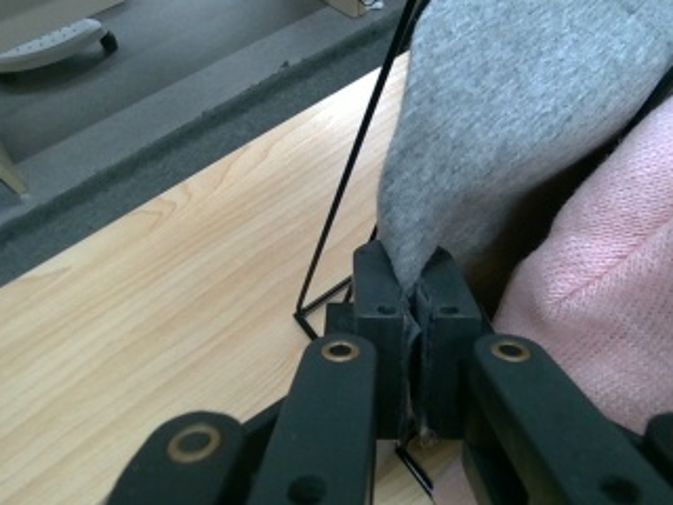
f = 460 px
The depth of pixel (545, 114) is 0.11 metres.
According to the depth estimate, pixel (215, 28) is 1.56 metres from the camera.
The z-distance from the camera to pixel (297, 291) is 0.29 metres.
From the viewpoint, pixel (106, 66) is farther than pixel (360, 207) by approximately 1.18 metres.
